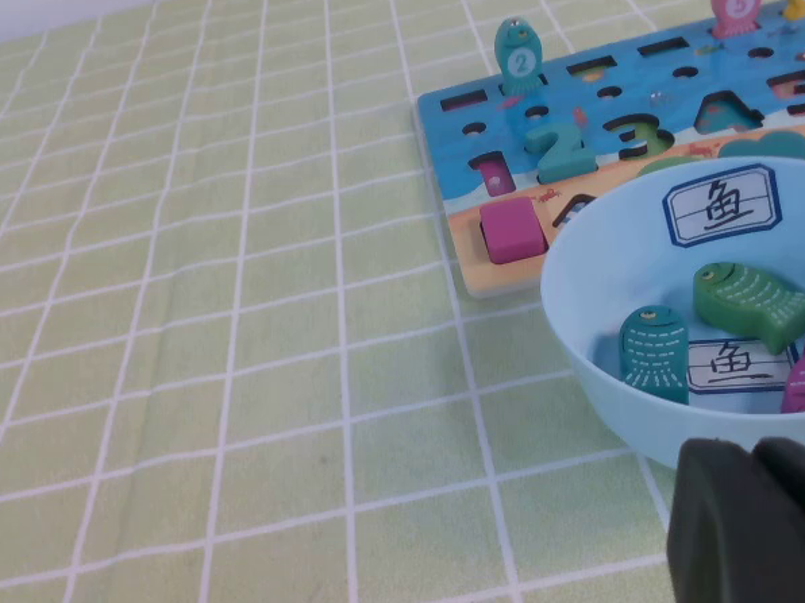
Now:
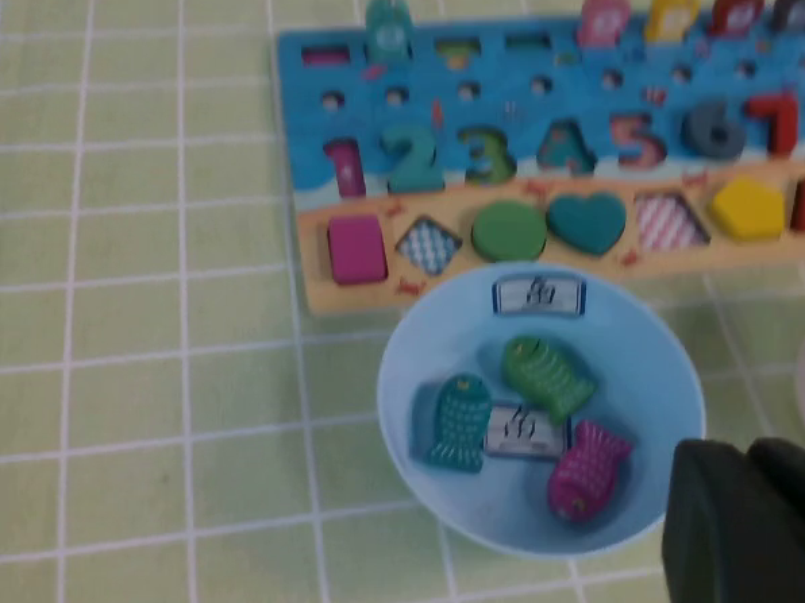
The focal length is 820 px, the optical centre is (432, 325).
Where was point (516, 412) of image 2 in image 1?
[722, 347]
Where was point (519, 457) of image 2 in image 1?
[736, 391]
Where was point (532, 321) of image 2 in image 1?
[721, 246]
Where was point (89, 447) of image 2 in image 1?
[249, 442]
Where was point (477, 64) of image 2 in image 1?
[614, 72]
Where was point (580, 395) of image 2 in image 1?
[799, 306]
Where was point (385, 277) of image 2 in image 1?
[544, 247]
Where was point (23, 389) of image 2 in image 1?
[187, 401]
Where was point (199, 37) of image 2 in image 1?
[349, 118]
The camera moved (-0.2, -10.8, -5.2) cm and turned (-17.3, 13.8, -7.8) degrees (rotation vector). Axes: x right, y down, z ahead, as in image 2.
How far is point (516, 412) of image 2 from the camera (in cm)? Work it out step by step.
Same point in image 1: (722, 347)
Lens distortion: small
Without the rotation = (722, 347) rotated by (17.3, -13.8, 7.8) degrees = (530, 125)
Disparity in y = 125 − 412 = -287 px
Pixels from centre = 125 − 325 = -200 px
Depth = (focal length × move down − pixels from centre × move ahead) / disparity = (820 × (-10.8) − (-200) × (-5.2)) / (-287) = (-8856 − 1040) / (-287) = -9896 / (-287) = 34.5 cm
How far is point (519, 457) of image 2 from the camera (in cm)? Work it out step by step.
Same point in image 1: (736, 391)
Lens distortion: small
Without the rotation = (736, 391) rotated by (17.3, -13.8, 7.8) degrees = (534, 169)
Disparity in y = 169 − 457 = -288 px
Pixels from centre = 169 − 325 = -156 px
Depth = (focal length × move down − pixels from centre × move ahead) / disparity = (820 × (-10.8) − (-156) × (-5.2)) / (-288) = (-8856 − 811.2) / (-288) = -9667.2 / (-288) = 33.6 cm
